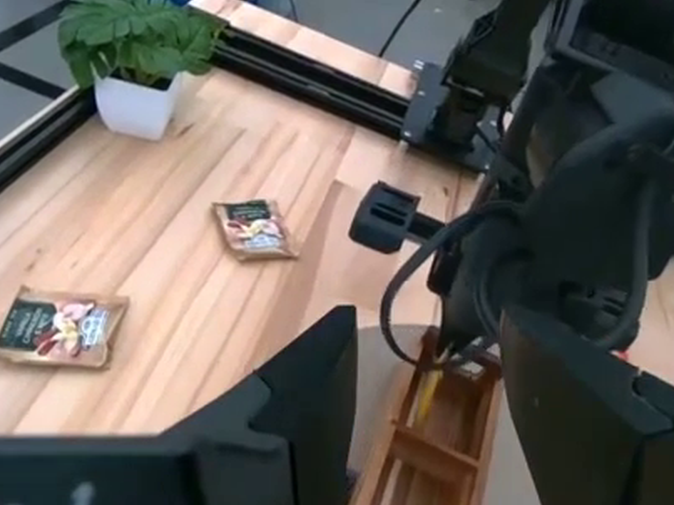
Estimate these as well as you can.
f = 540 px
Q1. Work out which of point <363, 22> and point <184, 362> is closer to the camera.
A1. point <184, 362>

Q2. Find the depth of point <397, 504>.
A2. approx. 14.9 inches

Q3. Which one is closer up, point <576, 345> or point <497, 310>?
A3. point <576, 345>

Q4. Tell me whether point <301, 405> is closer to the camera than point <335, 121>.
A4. yes

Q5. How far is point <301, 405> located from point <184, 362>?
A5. approx. 14.7 inches

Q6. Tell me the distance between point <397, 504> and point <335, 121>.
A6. approx. 17.6 inches

